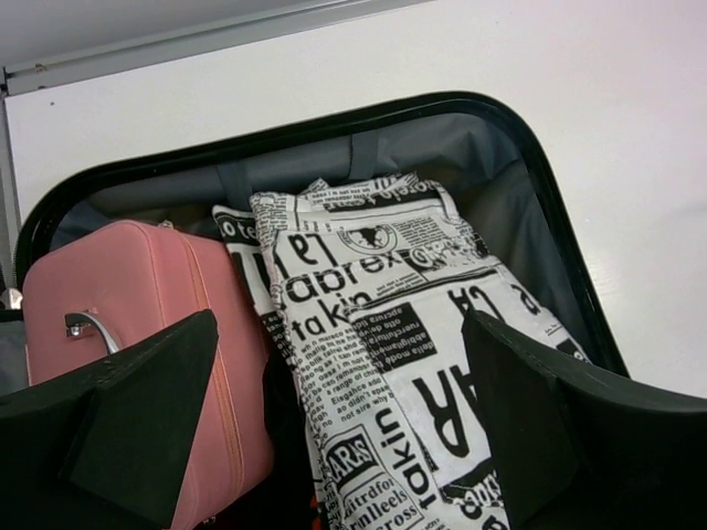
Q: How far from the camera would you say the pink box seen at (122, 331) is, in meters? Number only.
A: 0.263
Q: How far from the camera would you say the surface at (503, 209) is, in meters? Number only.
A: 0.384
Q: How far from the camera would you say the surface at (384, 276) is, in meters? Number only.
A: 0.311
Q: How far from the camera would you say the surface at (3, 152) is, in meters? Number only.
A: 0.474
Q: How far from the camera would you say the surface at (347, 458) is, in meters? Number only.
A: 0.233
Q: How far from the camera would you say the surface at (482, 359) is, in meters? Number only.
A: 0.128
